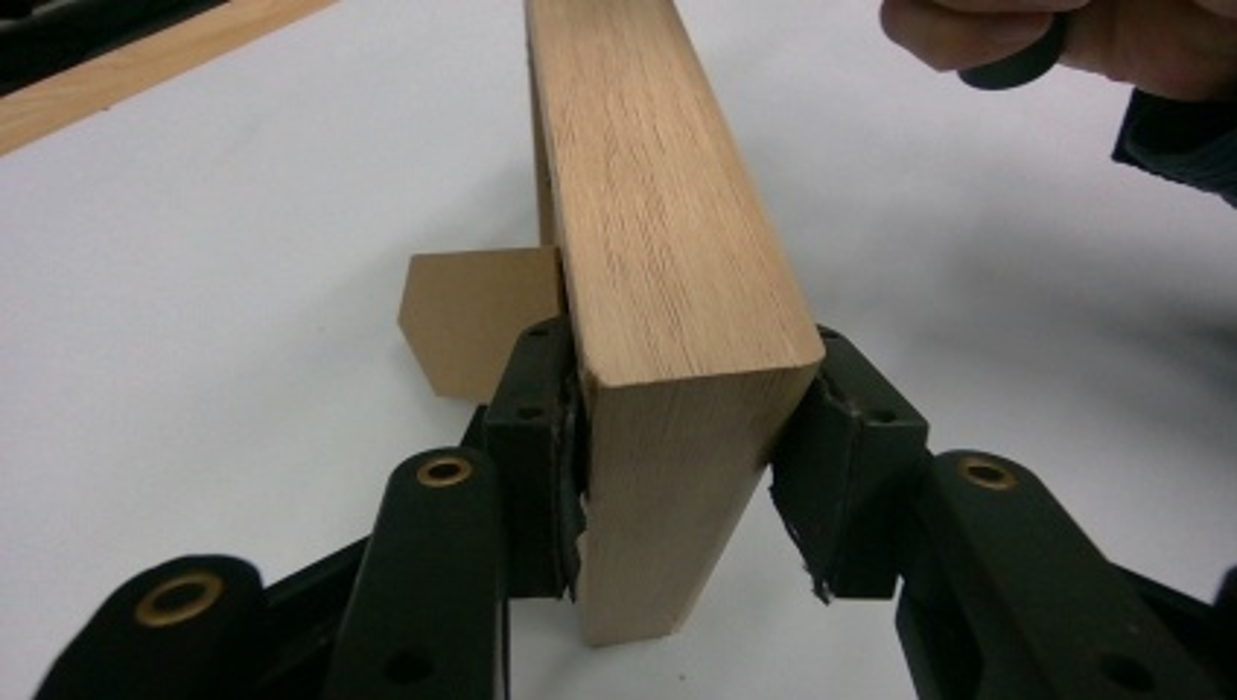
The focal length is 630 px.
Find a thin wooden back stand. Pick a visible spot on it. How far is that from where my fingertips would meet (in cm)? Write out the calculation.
Where the fingertips would meet: pixel (676, 386), depth ~ 11.2 cm
Thin wooden back stand: pixel (698, 342), depth ~ 6.8 cm
Forward = object depth - fingertip depth = 6.8 - 11.2 = -4.4 cm
Right of the fingertips ~ -0.2 cm
Down from the fingertips ~ -0.7 cm
Total distance = sqrt(forward**2 + right**2 + down**2) = sqrt((-4.4)**2 + (-0.2)**2 + (-0.7)**2) = 4.5 cm
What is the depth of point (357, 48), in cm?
33.0
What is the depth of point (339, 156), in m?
0.276
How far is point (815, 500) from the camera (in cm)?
7.9
